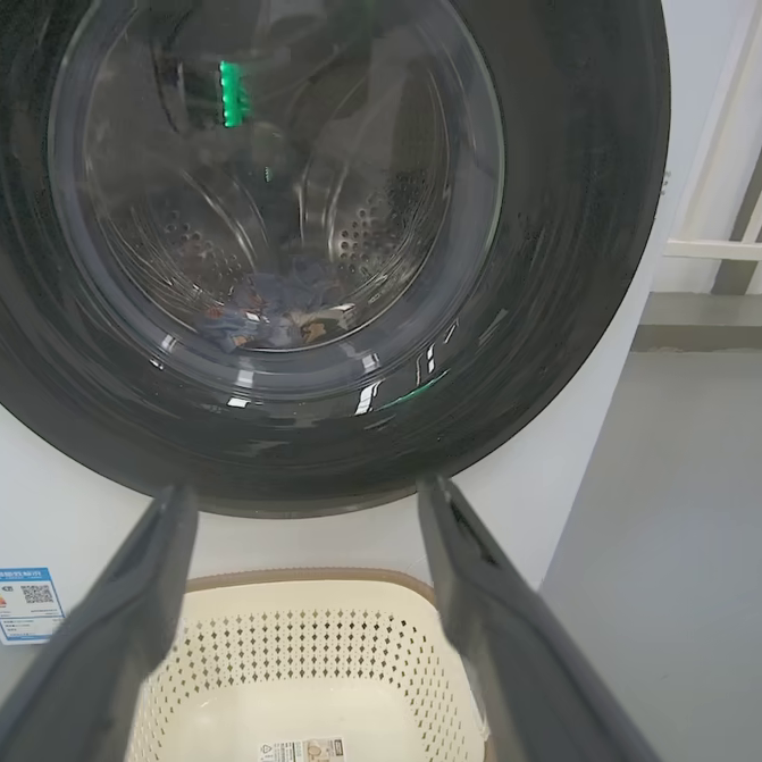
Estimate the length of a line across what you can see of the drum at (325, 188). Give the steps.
Real span ≈ 28.9 cm
Edges: (57, 192), (498, 186)
Span in pixels = sqrt((498 - 57)^2 + (192 - 186)^2) = 441 px
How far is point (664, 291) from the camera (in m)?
1.437
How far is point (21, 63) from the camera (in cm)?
30.2
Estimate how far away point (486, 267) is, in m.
0.387
